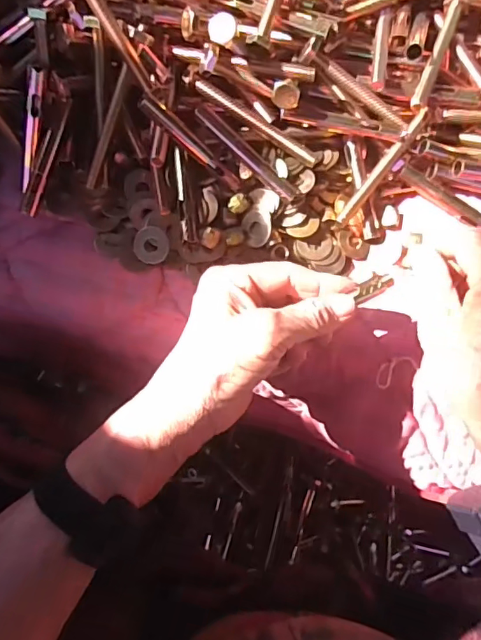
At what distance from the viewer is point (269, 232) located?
34.1 centimetres

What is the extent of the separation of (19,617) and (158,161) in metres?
0.261

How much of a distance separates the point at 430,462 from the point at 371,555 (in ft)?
1.176

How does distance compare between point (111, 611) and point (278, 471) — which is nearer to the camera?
point (111, 611)

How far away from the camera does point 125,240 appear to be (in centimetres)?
35.7

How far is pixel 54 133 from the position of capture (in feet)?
1.132

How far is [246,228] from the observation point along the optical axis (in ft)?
1.145

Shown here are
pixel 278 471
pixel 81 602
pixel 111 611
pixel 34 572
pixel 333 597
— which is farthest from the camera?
pixel 278 471

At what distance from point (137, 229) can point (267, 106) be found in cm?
12.0

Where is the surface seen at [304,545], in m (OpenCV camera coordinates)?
(0.080, 0.280, 0.616)

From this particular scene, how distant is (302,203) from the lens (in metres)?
0.351

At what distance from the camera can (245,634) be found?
34.5 centimetres

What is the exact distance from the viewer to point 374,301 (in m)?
0.344

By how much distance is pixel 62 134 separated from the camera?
0.348 metres

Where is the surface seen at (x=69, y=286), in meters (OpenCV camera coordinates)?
(-0.116, -0.023, 0.347)

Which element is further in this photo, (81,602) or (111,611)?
(111,611)

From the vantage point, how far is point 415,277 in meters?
0.342

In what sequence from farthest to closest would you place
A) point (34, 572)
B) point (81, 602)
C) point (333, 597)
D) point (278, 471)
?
1. point (278, 471)
2. point (333, 597)
3. point (81, 602)
4. point (34, 572)

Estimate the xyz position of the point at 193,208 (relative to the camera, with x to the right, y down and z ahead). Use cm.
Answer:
(-3.2, -7.5, 34.4)

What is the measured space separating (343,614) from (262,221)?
34.3cm

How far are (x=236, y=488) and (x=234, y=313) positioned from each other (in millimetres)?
425

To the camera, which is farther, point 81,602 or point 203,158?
point 203,158

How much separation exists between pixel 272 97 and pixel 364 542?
571mm
